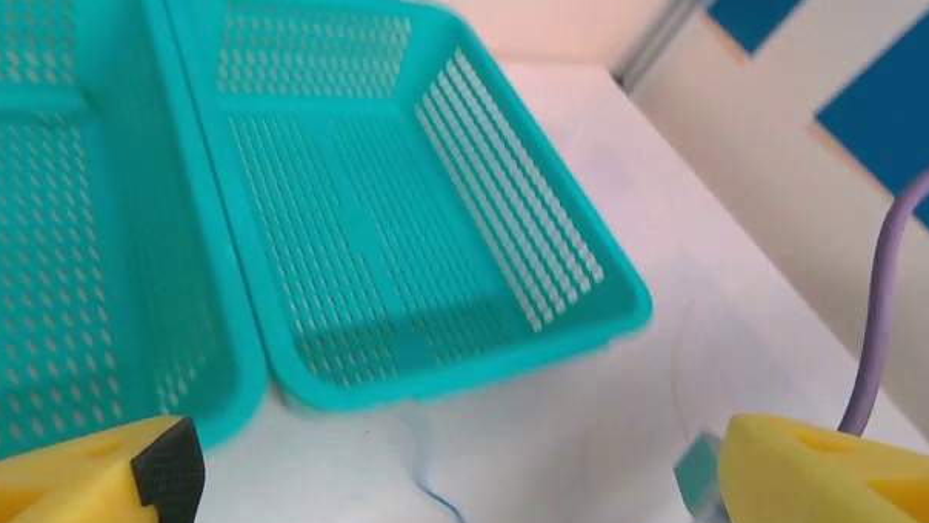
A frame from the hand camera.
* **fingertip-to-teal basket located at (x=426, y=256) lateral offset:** left: 2.3 cm
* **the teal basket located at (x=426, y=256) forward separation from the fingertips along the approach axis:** 35.9 cm
